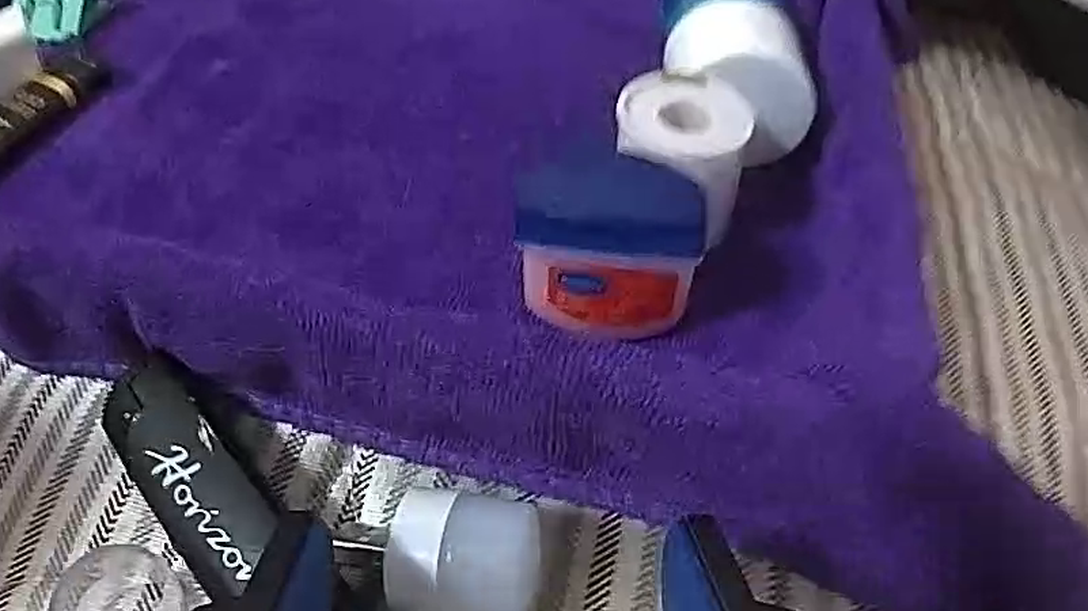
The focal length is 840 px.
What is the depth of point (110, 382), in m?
0.171
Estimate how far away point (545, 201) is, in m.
0.151
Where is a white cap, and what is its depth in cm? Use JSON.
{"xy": [462, 560], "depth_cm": 12.3}
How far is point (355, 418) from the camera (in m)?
0.151
